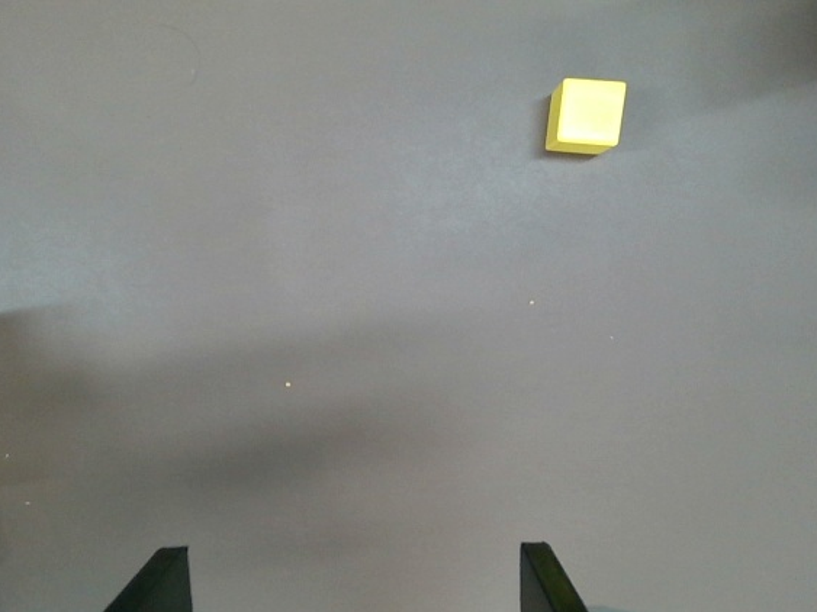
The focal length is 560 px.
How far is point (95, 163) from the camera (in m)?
0.518
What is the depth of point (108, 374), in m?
0.557
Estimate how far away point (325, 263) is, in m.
0.523
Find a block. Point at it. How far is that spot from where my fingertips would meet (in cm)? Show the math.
Where the fingertips would meet: pixel (355, 554), depth ≈ 16.4 cm
Block: pixel (586, 115), depth ≈ 43.9 cm
Forward = object depth - fingertip depth = 43.9 - 16.4 = 27.5 cm
Right of the fingertips ≈ 16.4 cm
Down from the fingertips ≈ -24.5 cm
Total distance = √(forward² + right² + down²) = √(27.5² + 16.4² + (-24.5)²) = 40.3 cm
